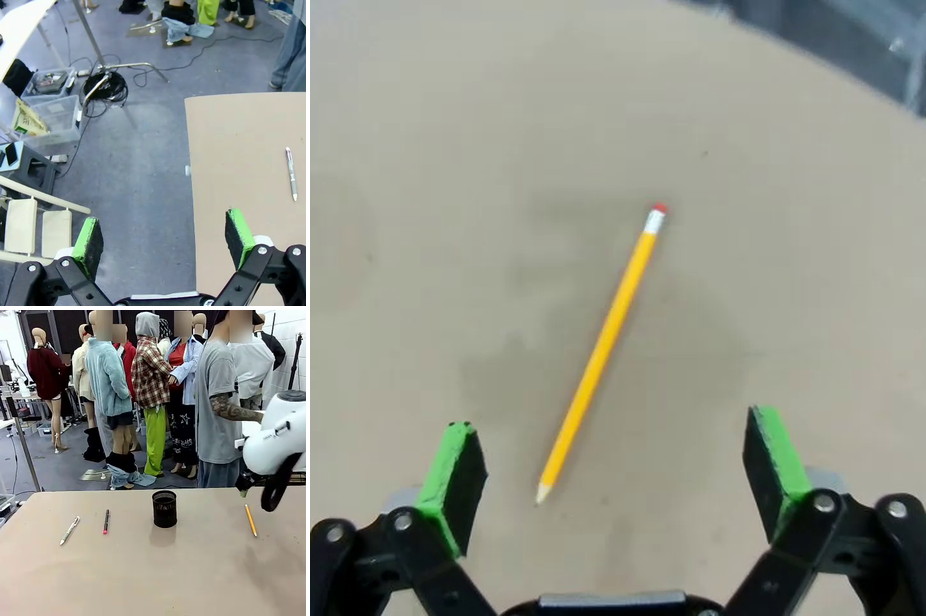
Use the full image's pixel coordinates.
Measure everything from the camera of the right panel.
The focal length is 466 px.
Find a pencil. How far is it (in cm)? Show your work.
Position in the image: (599, 353)
Opposite edges: (539, 503), (661, 204)
Apparent span = sqrt((661 - 539)^2 + (503 - 204)^2) = 323 px
Real span: about 18.7 cm
Depth = focal length * real span / apparent span = 466 * 18.7 / 323 = 27.0 cm
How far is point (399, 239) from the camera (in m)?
0.239
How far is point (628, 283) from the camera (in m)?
0.249
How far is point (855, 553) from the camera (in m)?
0.085
